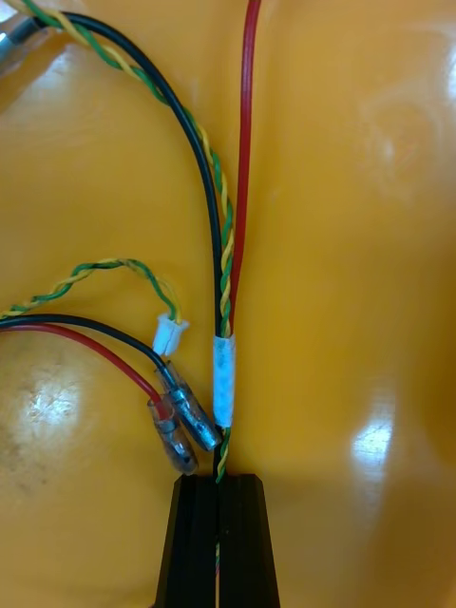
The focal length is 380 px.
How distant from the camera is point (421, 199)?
7.6 cm

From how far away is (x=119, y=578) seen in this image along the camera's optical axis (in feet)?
0.39

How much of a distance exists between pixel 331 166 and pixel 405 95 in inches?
0.71

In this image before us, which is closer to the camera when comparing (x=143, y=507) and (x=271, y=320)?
(x=271, y=320)

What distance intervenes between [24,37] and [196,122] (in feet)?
0.11

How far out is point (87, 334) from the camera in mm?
89

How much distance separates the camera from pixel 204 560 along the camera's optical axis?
0.261 feet

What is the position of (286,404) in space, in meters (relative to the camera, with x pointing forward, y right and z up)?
(0.094, 0.017, -0.025)

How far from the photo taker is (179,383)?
3.52 inches

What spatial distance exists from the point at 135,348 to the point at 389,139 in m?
0.07

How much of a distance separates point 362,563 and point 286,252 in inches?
3.92

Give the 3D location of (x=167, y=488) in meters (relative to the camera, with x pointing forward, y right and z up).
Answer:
(0.104, -0.015, -0.052)

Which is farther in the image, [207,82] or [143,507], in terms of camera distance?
[143,507]

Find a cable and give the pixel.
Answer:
(224, 381)

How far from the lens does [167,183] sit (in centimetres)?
7.6

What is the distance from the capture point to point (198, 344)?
8.8cm

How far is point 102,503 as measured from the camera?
107 millimetres
